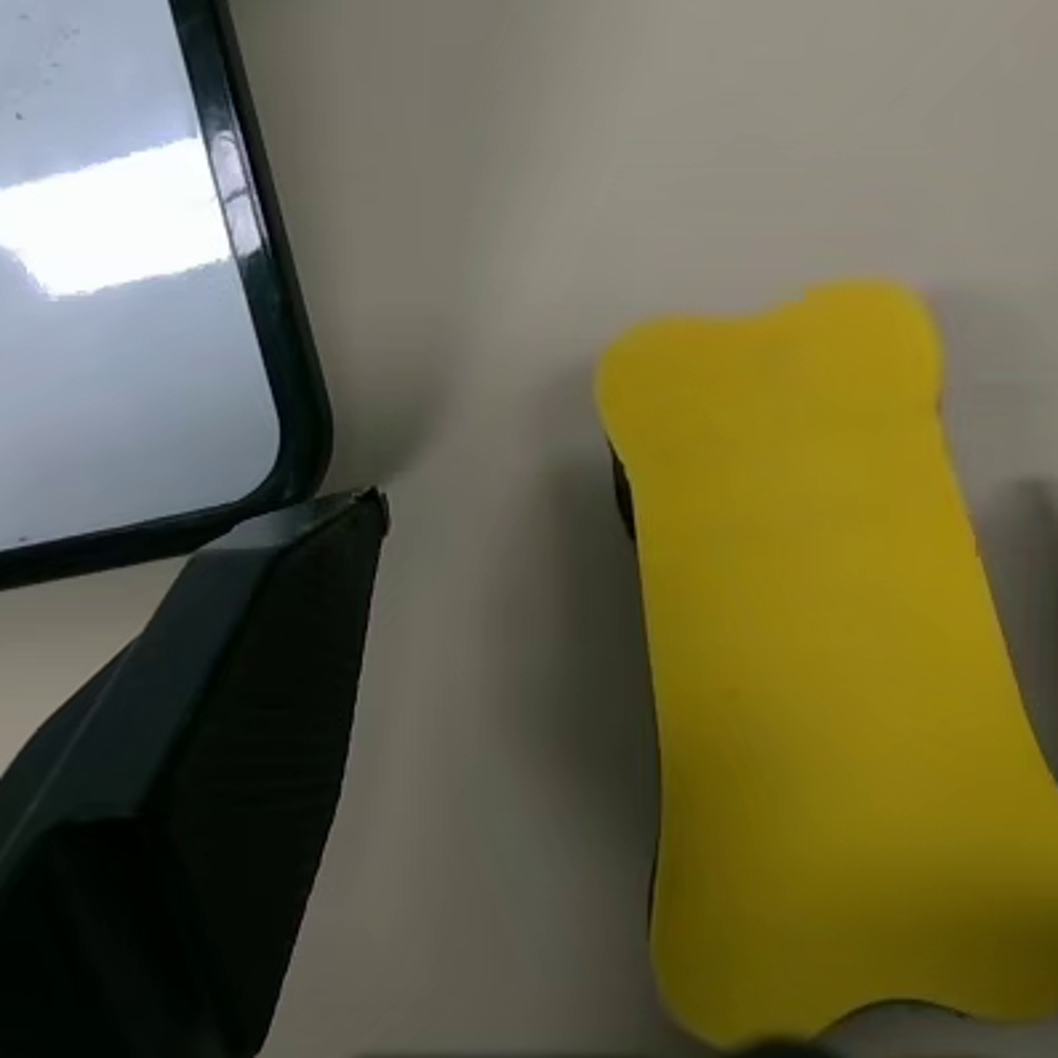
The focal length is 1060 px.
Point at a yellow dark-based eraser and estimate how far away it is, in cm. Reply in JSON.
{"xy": [875, 843], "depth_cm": 8.5}
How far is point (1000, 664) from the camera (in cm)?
9.0
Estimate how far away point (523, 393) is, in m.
0.113
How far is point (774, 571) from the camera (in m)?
0.094
